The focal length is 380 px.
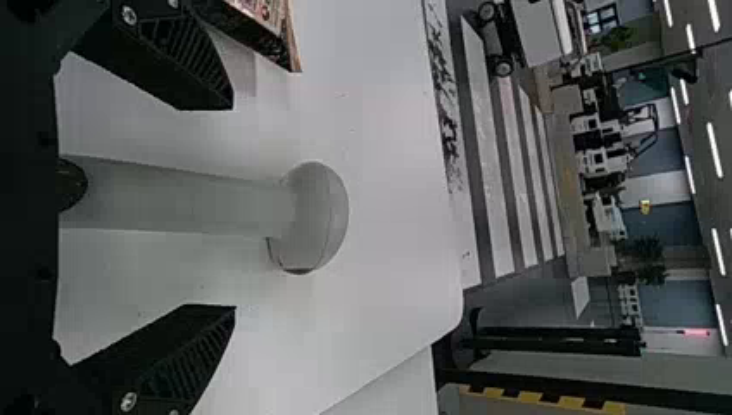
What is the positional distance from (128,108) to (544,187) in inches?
216.13

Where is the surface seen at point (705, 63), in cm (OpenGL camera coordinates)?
(684.7, 293.3, -765.1)

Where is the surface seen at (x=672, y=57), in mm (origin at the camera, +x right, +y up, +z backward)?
(4055, 1996, -5015)

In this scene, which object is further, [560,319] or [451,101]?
[560,319]

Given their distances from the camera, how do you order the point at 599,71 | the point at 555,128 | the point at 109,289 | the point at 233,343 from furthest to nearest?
1. the point at 599,71
2. the point at 555,128
3. the point at 233,343
4. the point at 109,289

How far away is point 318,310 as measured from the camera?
0.970 ft

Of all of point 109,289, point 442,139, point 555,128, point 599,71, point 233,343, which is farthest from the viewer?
point 599,71

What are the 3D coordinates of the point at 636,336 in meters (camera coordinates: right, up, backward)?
(1.456, -0.719, -2.047)

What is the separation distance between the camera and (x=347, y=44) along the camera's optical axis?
0.385 metres

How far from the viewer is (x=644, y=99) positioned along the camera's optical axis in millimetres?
11287

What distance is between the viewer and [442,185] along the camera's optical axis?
52.3 centimetres

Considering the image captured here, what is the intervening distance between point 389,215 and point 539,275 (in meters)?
4.264

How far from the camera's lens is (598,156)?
25.975 feet

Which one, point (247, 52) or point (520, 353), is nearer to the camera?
point (247, 52)

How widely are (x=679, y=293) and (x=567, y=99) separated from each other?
29.721 ft

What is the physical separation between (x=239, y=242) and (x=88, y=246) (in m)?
0.084

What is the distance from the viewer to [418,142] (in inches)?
18.92

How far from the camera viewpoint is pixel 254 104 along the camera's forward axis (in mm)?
272

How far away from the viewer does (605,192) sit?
8134 mm

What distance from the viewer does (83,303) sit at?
174 mm

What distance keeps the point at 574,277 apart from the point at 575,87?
300.3 cm

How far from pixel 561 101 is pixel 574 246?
2.339 meters

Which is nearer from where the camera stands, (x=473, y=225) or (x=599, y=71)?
(x=473, y=225)
